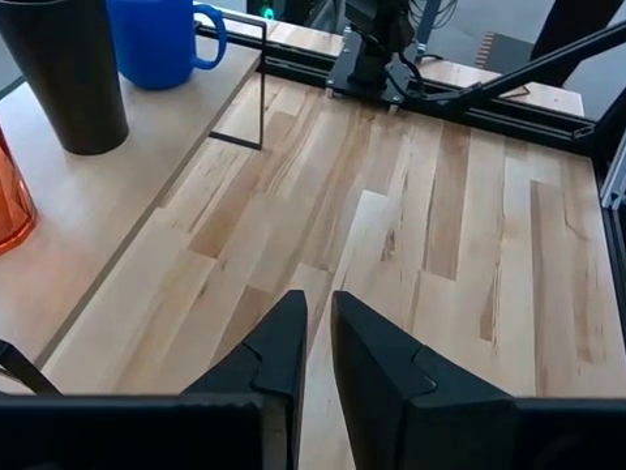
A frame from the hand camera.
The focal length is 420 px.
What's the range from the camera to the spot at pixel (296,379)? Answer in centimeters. 6.5 centimeters
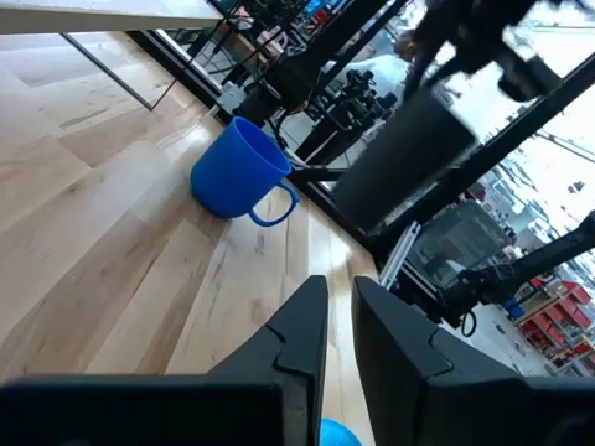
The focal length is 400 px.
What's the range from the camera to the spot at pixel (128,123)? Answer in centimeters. 47.7 centimeters
